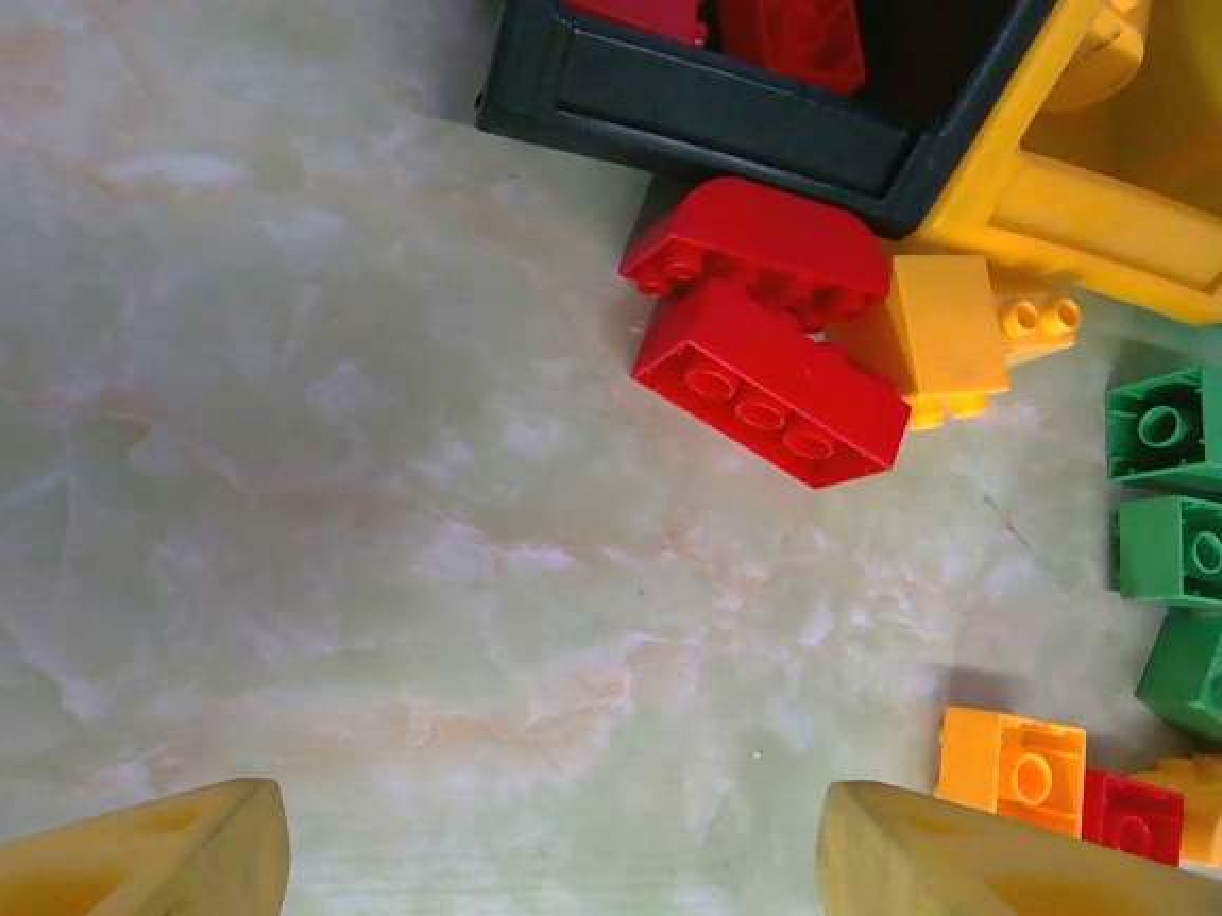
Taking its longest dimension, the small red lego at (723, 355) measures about 6.9 cm.
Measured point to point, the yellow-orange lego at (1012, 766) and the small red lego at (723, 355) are 13.7 cm apart.
